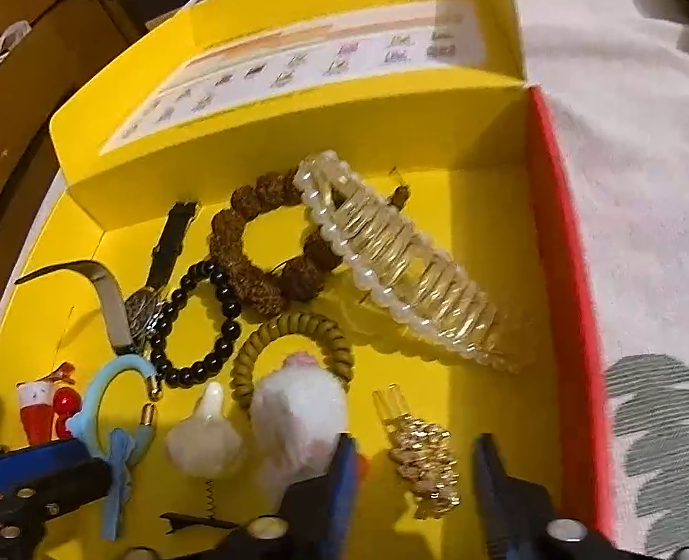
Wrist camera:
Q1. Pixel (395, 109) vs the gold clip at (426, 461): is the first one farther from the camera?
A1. Yes

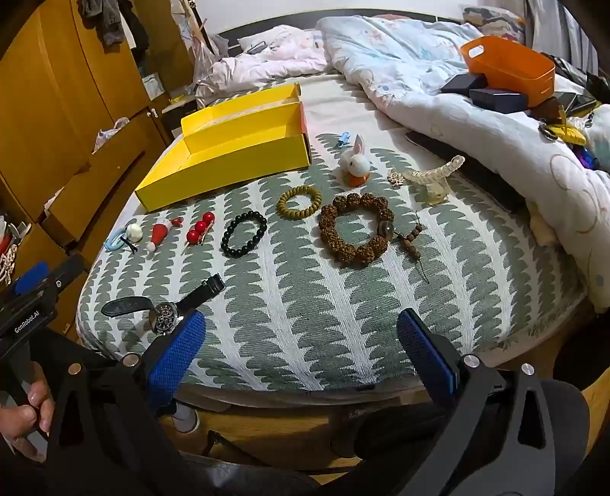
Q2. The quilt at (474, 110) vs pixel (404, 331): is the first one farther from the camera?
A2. Yes

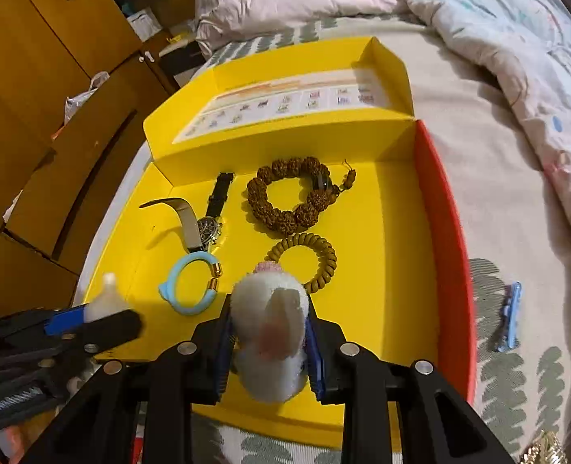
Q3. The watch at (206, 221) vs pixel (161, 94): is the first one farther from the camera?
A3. No

